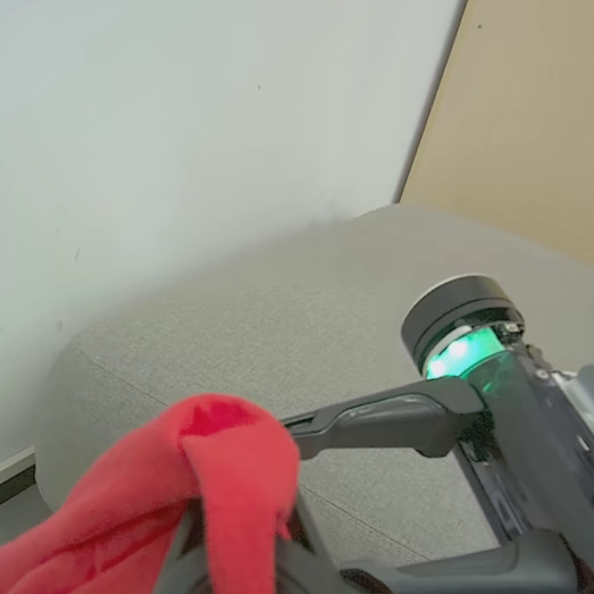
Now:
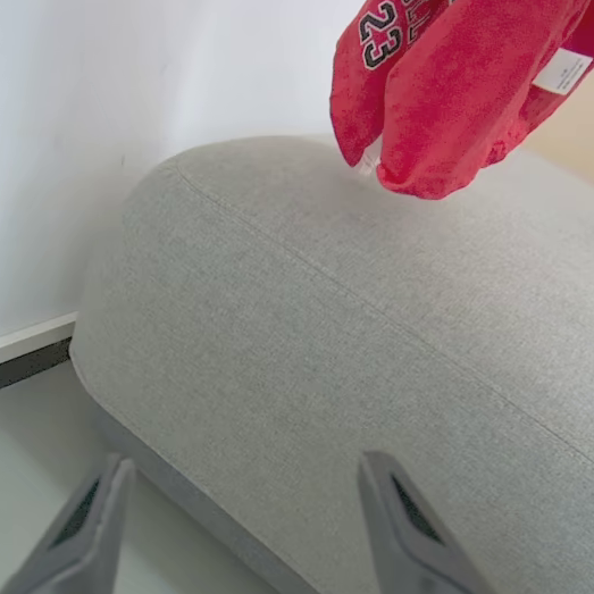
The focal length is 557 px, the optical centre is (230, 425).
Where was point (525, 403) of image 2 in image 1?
[317, 489]
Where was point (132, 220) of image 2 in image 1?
[52, 386]
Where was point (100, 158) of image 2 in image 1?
[41, 328]
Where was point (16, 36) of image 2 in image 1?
out of view
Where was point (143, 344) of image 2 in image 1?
[74, 471]
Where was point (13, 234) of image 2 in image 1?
out of view
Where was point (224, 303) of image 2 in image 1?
[115, 440]
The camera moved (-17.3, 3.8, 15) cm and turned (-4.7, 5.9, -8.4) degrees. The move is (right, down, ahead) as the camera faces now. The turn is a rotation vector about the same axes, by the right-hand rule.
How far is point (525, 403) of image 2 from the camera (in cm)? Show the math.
Match in image 1: (317, 489)
Lens distortion: small
Without the rotation = (317, 489) rotated by (4.7, -5.9, 8.4) degrees = (252, 450)
Parallax in x = 252 − 525 = -273 px
Pixels from centre = 252 − 230 = 22 px
Depth = (focal length × move right − pixels from centre × move ahead) / parallax = (557 × (-17.3) − 22 × 15) / (-273) = (-9636.1 − 330) / (-273) = -9966.1 / (-273) = 36.5 cm
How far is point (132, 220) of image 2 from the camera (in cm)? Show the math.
Match in image 1: (52, 386)
Lens distortion: small
Without the rotation = (52, 386) rotated by (4.7, -5.9, 8.4) degrees = (-4, 306)
Parallax in x = -4 − 132 = -136 px
Pixels from centre = -4 − 230 = -234 px
Depth = (focal length × move right − pixels from centre × move ahead) / parallax = (557 × (-17.3) − (-234) × 15) / (-136) = (-9636.1 − (-3510)) / (-136) = -6126.1 / (-136) = 45.0 cm
